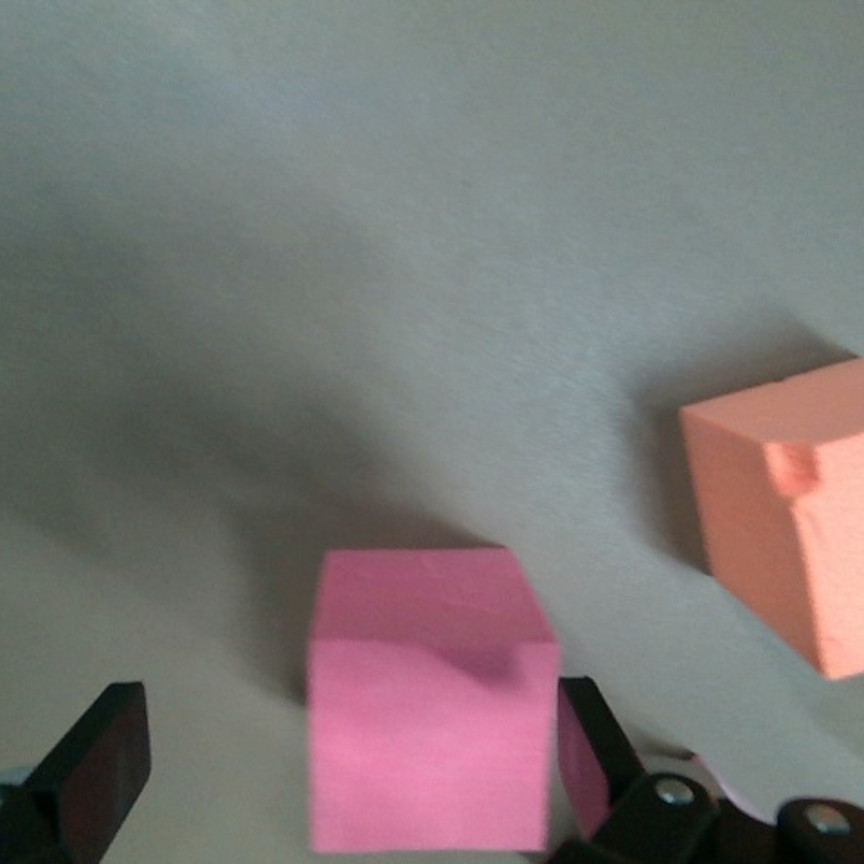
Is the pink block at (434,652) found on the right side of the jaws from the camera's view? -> Yes
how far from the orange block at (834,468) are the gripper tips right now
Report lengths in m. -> About 0.121 meters.
